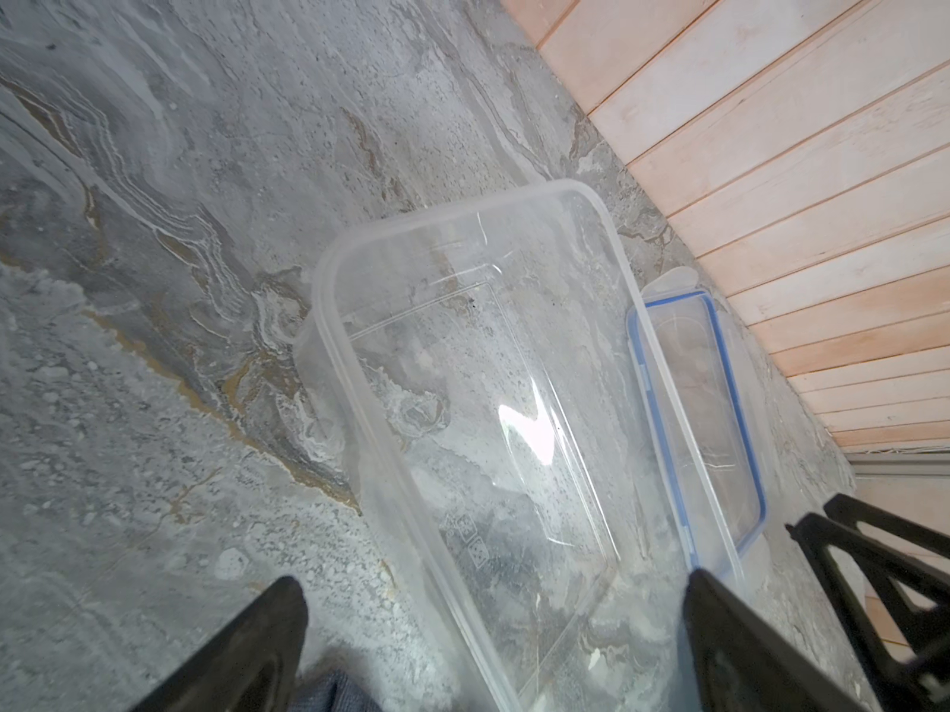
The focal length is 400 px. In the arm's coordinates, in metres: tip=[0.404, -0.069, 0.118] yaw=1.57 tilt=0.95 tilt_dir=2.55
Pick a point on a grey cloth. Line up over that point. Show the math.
Grey cloth: at (317, 690)
Spot straight below the gripper: (350, 543)
Error right in the image ≈ -0.008 m
Error up in the image ≈ -0.050 m
Image right, in the arm's axes = (cos(yaw), sin(yaw)) = (cos(1.57), sin(1.57)) = (0.001, 1.000)
Image up, in the arm's axes = (-sin(yaw), cos(yaw)) = (-1.000, 0.001)
Move = error right × image right + error up × image up = -0.008 × (0.001, 1.000) + (-0.050) × (-1.000, 0.001) = (0.050, -0.008) m
Goal = tip + move = (0.404, -0.069) + (0.050, -0.008) = (0.454, -0.077) m
Length of the move = √(0.050² + (-0.008)²) = 0.051 m
Lined up already (within 0.02 m)? 0.051 ≥ 0.02, so no
